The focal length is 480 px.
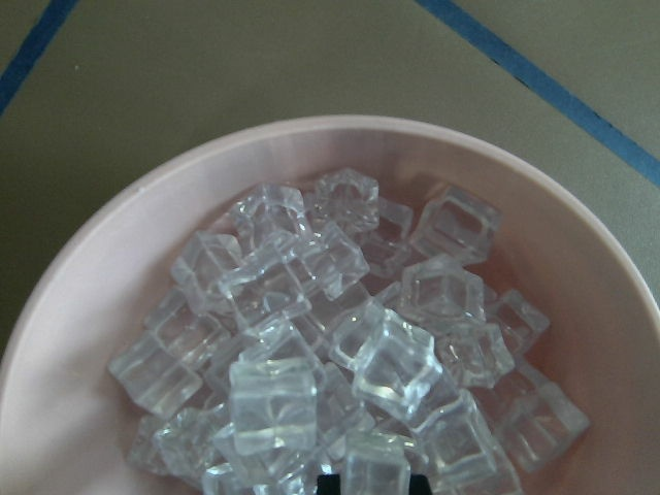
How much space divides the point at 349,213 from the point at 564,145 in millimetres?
127

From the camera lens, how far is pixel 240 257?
0.172 meters

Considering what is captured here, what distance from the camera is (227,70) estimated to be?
0.726 ft

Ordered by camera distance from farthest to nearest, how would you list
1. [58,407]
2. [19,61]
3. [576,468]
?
1. [19,61]
2. [576,468]
3. [58,407]

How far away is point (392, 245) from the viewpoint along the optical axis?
178mm

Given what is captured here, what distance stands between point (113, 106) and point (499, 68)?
0.182 metres

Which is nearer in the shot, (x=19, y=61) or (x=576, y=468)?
(x=576, y=468)

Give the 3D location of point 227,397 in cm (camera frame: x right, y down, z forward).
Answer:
(-3.9, 5.7, 18.0)

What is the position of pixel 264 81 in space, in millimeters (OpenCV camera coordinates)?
(-31, -76, 222)

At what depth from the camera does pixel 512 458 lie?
18.1 cm

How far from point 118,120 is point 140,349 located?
109 mm

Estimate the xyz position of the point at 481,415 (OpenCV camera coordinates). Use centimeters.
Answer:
(5.6, 6.4, 18.0)

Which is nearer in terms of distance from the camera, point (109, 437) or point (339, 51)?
point (109, 437)

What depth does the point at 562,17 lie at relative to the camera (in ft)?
0.744

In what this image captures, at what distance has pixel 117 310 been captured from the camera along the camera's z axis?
169 millimetres

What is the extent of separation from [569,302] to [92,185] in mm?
209

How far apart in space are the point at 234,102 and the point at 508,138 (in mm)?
132

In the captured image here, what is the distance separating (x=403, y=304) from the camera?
177 millimetres

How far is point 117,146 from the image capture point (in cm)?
22.1

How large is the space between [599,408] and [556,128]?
13.1cm

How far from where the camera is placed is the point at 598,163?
0.234m

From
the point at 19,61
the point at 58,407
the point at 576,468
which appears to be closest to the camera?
the point at 58,407
